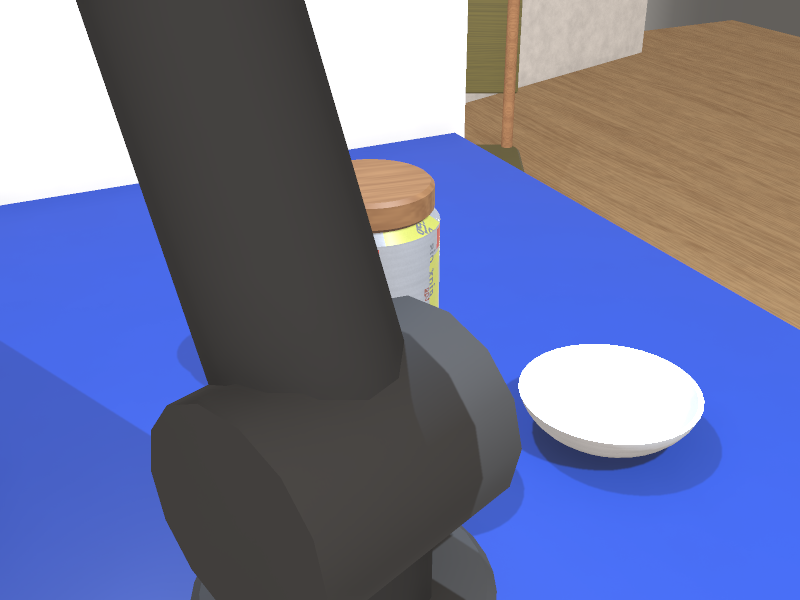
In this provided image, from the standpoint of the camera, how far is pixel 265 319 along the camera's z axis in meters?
0.305

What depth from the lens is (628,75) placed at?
15.475 ft

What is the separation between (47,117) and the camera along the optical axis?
0.820 m

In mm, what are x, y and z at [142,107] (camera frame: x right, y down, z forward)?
(-81, -61, 295)

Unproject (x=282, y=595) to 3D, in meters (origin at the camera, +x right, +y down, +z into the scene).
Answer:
(-0.039, 0.098, 0.312)

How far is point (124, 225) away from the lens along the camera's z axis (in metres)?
0.793

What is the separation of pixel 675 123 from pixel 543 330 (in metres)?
3.630

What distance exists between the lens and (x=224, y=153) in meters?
0.293

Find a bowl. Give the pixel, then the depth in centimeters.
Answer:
(610, 399), 55.1 centimeters

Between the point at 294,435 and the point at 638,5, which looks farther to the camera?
the point at 638,5

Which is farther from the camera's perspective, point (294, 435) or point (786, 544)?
point (786, 544)

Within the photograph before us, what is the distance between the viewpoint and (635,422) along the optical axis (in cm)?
53.1

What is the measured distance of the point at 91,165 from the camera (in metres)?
0.855

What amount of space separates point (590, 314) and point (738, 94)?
162.92 inches

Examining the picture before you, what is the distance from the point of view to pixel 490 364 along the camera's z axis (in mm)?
350

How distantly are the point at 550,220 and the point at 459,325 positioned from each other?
0.460 meters

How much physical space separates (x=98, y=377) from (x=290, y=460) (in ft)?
1.081

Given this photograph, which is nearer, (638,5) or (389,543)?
(389,543)
